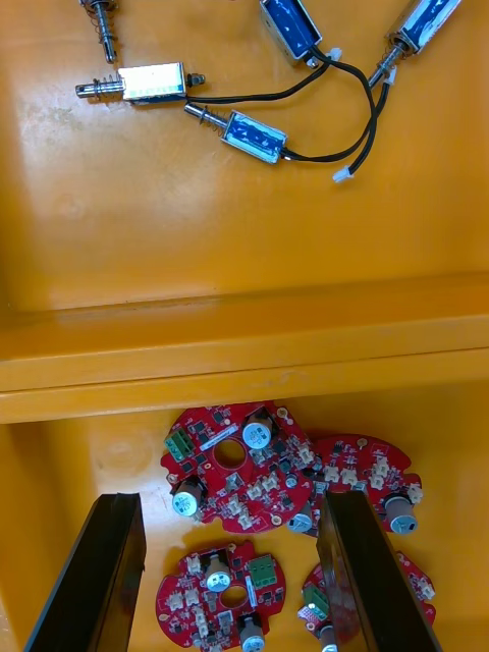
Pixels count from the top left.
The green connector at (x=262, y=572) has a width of 16 millimeters.
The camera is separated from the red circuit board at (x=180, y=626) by 275 millimeters.
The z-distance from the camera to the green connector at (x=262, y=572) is 270 millimeters.
